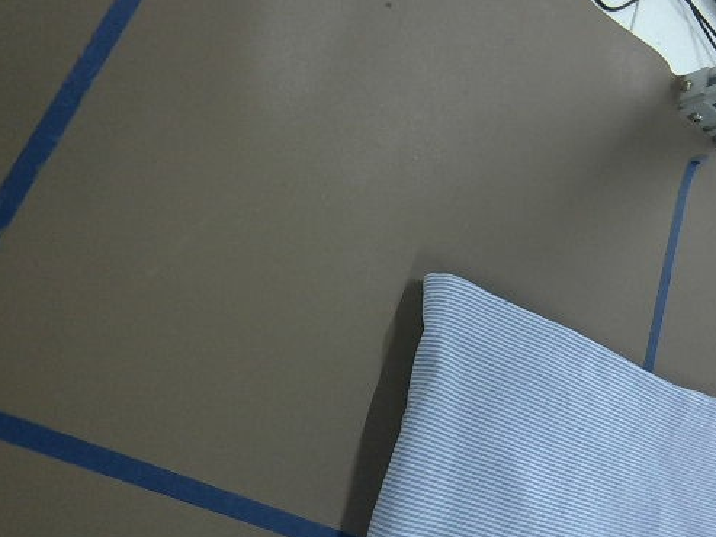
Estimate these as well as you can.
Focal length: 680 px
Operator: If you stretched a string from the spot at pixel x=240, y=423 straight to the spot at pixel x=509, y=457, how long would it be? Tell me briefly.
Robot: Best guess: 163 mm.
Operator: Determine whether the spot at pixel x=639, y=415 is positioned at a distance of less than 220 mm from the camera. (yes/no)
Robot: No
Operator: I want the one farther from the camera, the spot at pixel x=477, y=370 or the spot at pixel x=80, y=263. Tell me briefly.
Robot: I think the spot at pixel x=477, y=370.
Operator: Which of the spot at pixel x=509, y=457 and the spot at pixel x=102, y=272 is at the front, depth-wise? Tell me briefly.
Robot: The spot at pixel x=102, y=272, it seems.
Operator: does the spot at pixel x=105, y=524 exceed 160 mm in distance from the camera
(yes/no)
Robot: Yes
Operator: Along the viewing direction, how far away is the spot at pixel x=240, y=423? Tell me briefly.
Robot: It's about 317 mm away.
